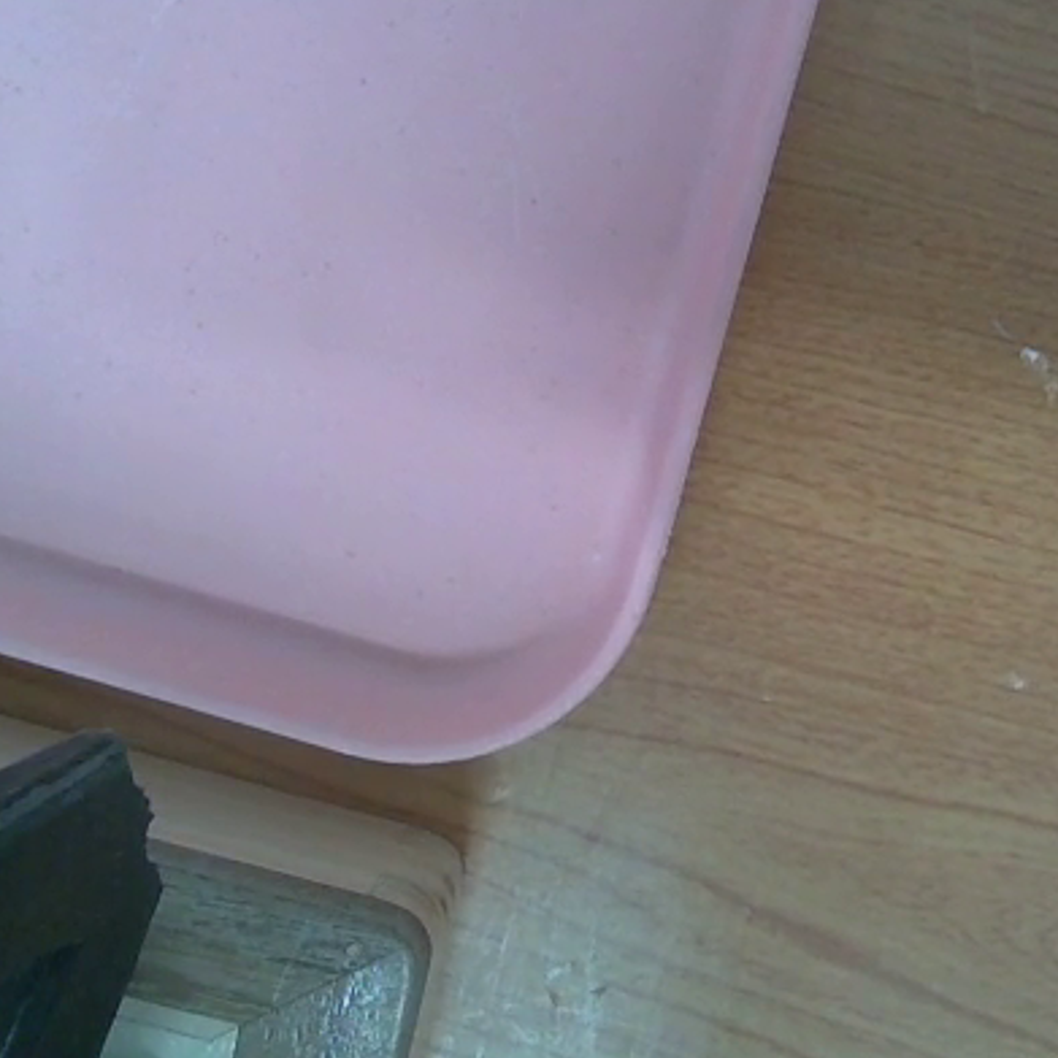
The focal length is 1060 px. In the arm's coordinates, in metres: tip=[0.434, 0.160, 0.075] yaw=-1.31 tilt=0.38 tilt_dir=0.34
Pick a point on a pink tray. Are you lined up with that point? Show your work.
Pink tray: at (277, 163)
Going straight down, the gripper lands at: (676, 639)
Gap right in the picture ≈ -0.058 m
Gap up in the picture ≈ 0.069 m
Picture right, in the arm's axes = (cos(yaw), sin(yaw)) = (cos(-1.31), sin(-1.31)) = (0.258, -0.966)
Picture up, in the arm's axes = (-sin(yaw), cos(yaw)) = (0.966, 0.258)
Move = gap right · picture right + gap up · picture up = -0.058 · (0.258, -0.966) + 0.069 · (0.966, 0.258) = (0.052, 0.074) m
Target = tip + move = (0.434, 0.160) + (0.052, 0.074) = (0.486, 0.234) m
Length of the move = √(0.052² + 0.074²) = 0.090 m
Lined up (within 0.02 m)? 0.090 ≥ 0.02, so no
